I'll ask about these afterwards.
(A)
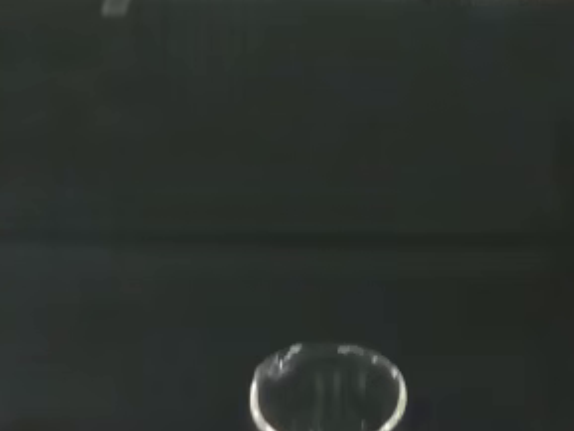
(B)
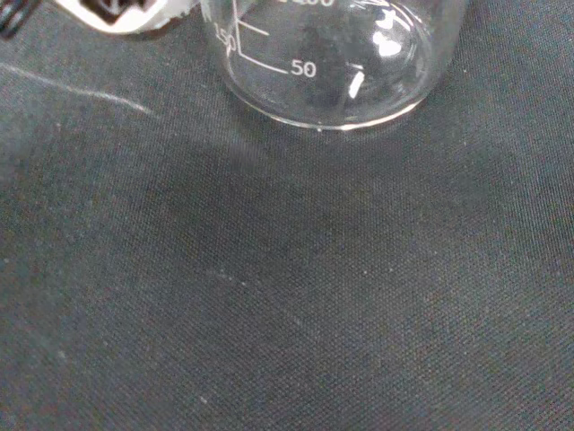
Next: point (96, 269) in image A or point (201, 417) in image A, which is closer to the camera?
point (201, 417) in image A
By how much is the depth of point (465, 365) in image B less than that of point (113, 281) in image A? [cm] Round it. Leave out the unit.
62
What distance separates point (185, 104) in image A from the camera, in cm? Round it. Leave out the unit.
89
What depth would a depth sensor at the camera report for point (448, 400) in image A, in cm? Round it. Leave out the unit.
65
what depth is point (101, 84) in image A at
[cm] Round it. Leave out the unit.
92
